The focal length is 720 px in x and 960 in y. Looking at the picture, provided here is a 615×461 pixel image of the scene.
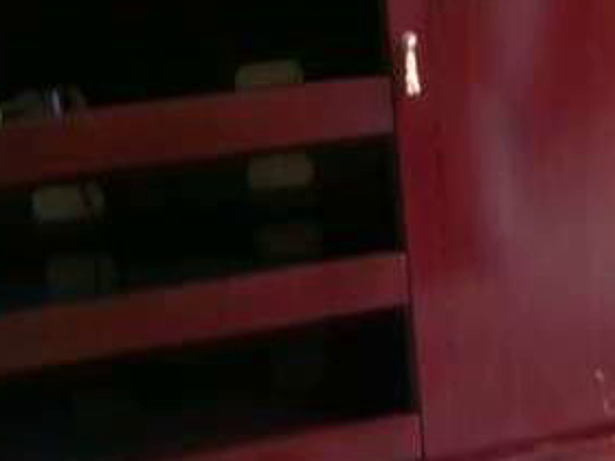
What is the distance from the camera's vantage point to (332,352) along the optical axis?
0.990 m

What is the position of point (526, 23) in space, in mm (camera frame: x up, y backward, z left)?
(178, -797, -246)

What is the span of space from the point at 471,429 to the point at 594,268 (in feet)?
0.709

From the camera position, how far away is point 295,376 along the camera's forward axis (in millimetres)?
974

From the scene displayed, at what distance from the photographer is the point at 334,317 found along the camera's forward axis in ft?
2.826

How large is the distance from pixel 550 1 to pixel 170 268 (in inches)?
20.08

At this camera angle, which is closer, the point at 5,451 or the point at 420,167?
the point at 420,167

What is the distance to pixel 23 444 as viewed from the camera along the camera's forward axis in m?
0.991

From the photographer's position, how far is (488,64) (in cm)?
80.6

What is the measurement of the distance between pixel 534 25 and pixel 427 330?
29.4 cm

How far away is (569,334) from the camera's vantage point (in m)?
0.847

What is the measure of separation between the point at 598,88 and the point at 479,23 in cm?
15.3

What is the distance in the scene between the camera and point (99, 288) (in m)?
0.898

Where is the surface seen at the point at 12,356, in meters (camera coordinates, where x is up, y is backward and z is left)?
(-0.108, -0.872, 0.317)

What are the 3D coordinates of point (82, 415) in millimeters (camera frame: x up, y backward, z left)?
(-188, -1020, 290)

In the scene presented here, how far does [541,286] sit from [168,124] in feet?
1.466

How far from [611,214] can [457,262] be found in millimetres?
195

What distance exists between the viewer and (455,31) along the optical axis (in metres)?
0.802

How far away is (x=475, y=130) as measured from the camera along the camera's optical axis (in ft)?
2.681

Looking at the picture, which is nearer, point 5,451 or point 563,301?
point 563,301
